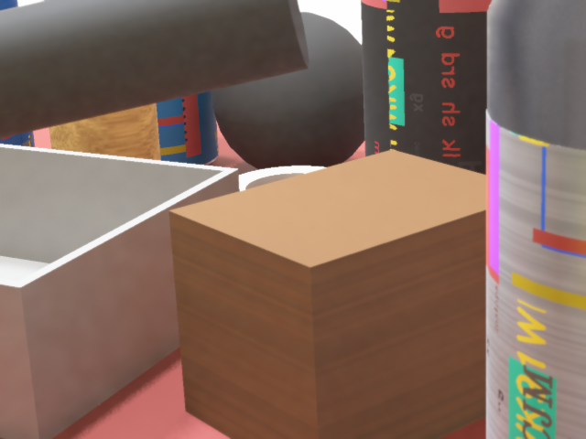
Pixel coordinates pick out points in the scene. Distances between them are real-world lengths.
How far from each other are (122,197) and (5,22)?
0.623ft

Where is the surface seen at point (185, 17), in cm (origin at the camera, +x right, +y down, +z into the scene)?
(-1.8, -3.4, 21.4)

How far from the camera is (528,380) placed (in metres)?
0.207

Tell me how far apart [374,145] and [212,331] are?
0.137 metres

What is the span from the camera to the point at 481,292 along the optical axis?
1.010ft

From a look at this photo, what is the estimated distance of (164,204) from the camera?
1.174ft

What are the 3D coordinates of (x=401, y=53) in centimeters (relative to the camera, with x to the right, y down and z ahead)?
(3.4, -5.3, 40.6)

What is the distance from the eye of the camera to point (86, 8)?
8.55 inches

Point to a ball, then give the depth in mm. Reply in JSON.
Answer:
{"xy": [300, 105], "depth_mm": 483}

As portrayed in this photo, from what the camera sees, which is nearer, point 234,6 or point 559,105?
point 559,105

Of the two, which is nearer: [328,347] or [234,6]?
[234,6]

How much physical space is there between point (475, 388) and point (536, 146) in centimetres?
13.2

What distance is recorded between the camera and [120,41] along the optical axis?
21.5 cm

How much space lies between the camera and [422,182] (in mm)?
325

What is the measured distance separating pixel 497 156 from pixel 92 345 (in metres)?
0.157

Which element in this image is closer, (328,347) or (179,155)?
(328,347)

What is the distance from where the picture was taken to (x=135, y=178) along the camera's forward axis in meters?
0.403

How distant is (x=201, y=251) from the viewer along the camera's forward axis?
12.01 inches
